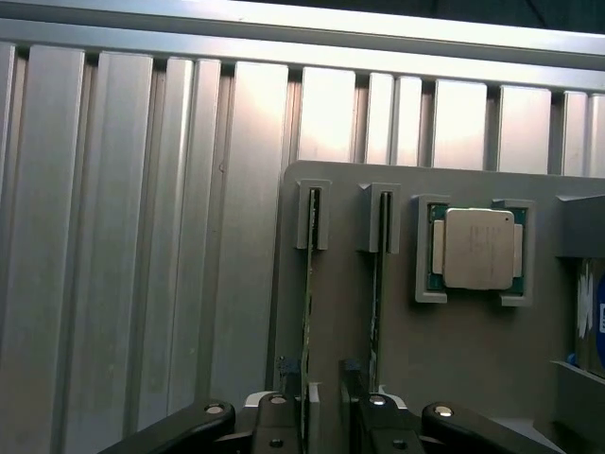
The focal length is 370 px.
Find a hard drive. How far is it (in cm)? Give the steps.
Pixel: (594, 317)
Edges: (589, 258), (589, 371)
Span in the image = 371 - 258 = 113 px
Physical span ≈ 6.0 cm
Depth = focal length × physical span / span in the image = 370 × 6.0 / 113 = 19.6 cm
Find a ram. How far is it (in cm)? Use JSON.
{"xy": [310, 313], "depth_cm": 20.6}
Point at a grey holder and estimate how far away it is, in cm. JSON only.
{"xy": [472, 377], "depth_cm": 20.9}
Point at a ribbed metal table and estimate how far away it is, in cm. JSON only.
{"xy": [142, 246], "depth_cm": 21.4}
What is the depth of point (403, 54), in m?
0.22
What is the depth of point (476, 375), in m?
0.21
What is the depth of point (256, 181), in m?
0.21
